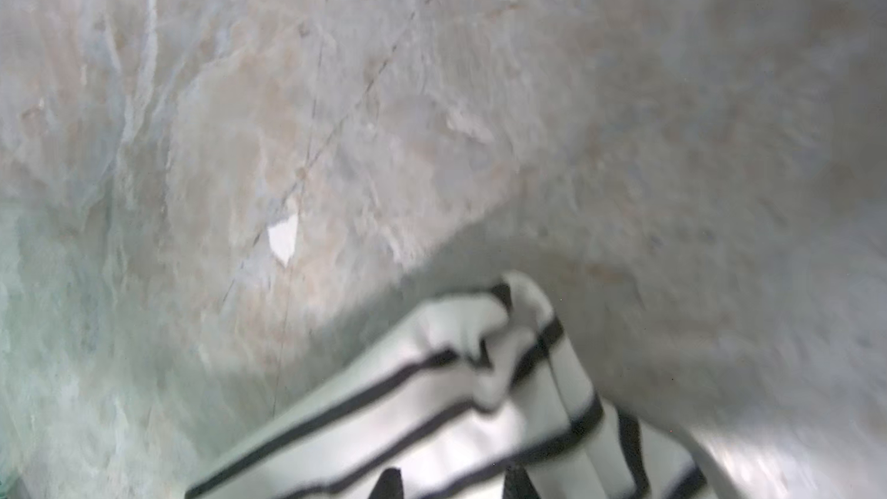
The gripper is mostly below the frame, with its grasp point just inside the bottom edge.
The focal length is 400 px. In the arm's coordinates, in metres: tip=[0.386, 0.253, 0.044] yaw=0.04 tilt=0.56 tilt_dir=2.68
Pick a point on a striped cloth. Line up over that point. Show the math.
Striped cloth: at (468, 397)
Where the gripper would land: (484, 433)
Error right in the picture ≈ -0.006 m
Error up in the picture ≈ 0.009 m
Picture right, in the arm's axes = (cos(yaw), sin(yaw)) = (cos(0.04), sin(0.04)) = (0.999, 0.040)
Picture up, in the arm's axes = (-sin(yaw), cos(yaw)) = (-0.040, 0.999)
Move = error right · picture right + error up · picture up = -0.006 · (0.999, 0.040) + 0.009 · (-0.040, 0.999) = (-0.006, 0.009) m
New position = tip + move = (0.386, 0.253) + (-0.006, 0.009) = (0.380, 0.262) m
Distance to move = √((-0.006)² + 0.009²) = 0.011 m
Lined up before the move (within 0.02 m)? 0.011 < 0.02, so yes
